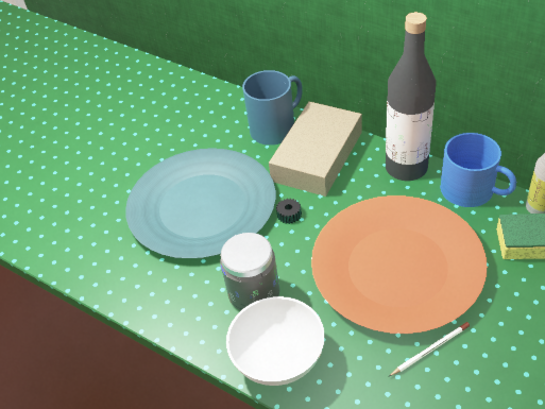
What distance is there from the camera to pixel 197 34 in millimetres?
1941

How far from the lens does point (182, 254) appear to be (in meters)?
1.136

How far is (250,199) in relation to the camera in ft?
3.995

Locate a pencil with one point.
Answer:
[430,348]

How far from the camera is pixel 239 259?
100.6 cm

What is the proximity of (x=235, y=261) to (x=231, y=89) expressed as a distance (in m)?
0.538

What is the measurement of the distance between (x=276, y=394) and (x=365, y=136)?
1.781 feet

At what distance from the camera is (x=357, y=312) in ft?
3.371

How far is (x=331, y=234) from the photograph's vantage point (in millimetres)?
1133

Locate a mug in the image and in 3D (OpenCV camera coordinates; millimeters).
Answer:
[270, 113], at (-3, -162, 1260)

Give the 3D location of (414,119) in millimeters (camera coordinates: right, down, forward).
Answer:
(228, -136, 1118)

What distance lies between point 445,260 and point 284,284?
0.256 metres

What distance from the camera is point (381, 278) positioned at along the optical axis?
1.079 metres

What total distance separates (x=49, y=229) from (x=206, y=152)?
30.1cm

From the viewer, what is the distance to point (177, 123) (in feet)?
4.535

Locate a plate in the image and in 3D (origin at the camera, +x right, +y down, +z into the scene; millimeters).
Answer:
(199,202), at (-126, -3, 1228)

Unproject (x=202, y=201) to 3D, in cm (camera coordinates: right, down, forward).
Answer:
(-12.1, -0.5, 122.9)
